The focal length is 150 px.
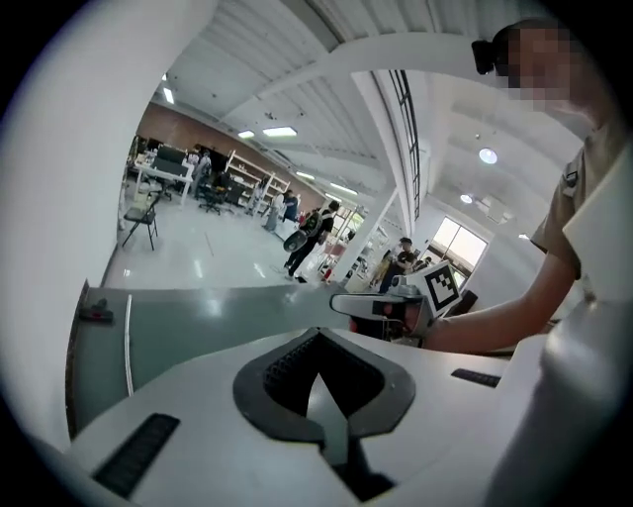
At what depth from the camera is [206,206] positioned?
3746 millimetres

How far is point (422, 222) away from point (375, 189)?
4119 millimetres

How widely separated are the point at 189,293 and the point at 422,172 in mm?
6899

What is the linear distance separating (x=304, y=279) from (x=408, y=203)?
3.65m

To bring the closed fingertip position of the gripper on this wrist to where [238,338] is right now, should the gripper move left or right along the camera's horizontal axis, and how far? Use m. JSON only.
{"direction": "left", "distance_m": 0.623}

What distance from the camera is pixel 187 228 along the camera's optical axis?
94.87 inches

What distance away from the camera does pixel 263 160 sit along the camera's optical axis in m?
4.97

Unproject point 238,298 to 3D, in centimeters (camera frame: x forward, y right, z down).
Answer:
(139.1, -78.9, 44.2)

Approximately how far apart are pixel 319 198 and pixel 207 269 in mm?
5301

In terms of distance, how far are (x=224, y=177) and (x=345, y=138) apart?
3.96 meters

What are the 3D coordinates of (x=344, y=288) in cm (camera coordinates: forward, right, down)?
(314.5, 60.9, 72.3)

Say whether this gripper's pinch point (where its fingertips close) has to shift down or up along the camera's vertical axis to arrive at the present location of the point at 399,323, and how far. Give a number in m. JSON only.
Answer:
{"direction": "down", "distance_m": 0.052}

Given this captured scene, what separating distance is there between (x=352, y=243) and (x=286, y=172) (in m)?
4.20

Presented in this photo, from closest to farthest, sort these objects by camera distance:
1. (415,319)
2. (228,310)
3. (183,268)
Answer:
(415,319) → (228,310) → (183,268)

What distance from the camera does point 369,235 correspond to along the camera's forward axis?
3.08m

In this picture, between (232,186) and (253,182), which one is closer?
(232,186)

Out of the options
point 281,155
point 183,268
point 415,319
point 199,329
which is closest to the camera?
point 415,319

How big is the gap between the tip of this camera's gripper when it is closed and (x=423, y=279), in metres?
0.18

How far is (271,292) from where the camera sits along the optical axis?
176.9 cm

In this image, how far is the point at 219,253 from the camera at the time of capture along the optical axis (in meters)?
2.38

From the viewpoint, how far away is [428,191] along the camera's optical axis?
19.600 ft

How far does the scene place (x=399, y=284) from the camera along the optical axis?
0.781ft

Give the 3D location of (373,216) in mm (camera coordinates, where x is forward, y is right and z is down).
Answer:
(2968, 1194, -815)

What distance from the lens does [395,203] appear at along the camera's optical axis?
11.801ft

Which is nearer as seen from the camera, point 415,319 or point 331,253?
point 415,319

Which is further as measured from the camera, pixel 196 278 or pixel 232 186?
pixel 232 186

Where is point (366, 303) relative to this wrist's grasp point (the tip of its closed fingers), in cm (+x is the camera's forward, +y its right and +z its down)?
(9.3, 6.4, 1.6)
